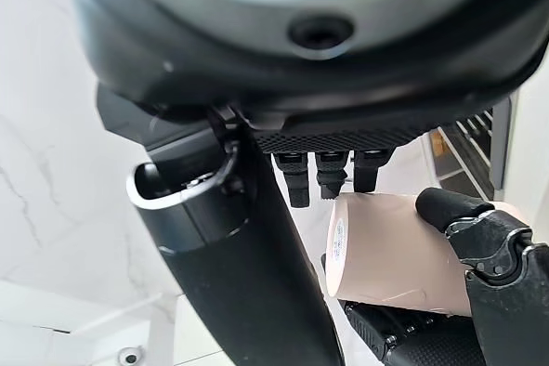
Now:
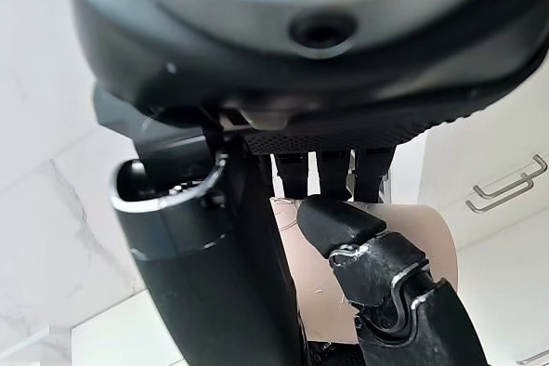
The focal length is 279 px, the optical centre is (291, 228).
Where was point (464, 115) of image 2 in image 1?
on the gripper
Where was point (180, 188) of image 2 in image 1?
moved
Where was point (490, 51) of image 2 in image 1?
on the gripper
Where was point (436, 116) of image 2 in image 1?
on the gripper
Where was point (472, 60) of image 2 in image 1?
on the gripper
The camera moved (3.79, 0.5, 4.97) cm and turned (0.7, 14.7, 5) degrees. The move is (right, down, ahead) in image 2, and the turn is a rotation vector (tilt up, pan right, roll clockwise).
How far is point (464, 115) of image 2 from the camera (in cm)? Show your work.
In image 1: it moves with the camera, so can't triangulate
Depth by eye ≈ 6.1 cm
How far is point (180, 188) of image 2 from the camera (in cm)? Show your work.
In image 1: it moved, so can't triangulate
Depth by eye ≈ 5.9 cm
